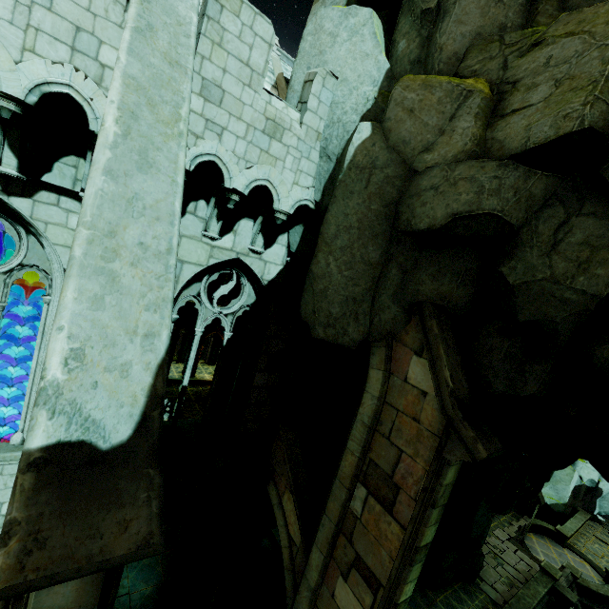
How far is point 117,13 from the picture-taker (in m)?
4.84

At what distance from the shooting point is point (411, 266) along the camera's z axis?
6.38 metres

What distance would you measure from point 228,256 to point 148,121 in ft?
14.0

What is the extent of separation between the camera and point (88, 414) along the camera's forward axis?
2307mm

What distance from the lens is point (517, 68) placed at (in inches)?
223

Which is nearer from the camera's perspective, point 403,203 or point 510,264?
point 510,264

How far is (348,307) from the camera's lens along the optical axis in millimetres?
7277

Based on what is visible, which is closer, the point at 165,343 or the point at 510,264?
the point at 165,343

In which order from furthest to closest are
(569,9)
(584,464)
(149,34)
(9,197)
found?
1. (584,464)
2. (569,9)
3. (9,197)
4. (149,34)

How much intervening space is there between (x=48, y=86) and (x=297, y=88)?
5116 millimetres

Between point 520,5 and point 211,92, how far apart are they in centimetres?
657

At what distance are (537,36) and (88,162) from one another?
8642 millimetres

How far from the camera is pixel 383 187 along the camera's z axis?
6.41m

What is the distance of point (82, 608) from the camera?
2.41 meters

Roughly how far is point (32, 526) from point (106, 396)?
33.3 inches

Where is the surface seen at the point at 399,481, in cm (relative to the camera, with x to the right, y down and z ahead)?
(193, 362, 621)

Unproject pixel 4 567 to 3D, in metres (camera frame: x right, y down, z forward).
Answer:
(-1.62, 1.42, 1.65)

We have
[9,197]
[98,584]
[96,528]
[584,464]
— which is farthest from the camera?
[584,464]

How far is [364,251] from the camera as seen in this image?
685cm

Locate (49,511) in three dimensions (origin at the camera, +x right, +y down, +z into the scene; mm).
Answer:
(-1578, 1278, 1881)

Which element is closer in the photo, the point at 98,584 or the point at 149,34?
the point at 98,584

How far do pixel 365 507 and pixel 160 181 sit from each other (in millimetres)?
7364

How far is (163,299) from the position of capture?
9.68 ft
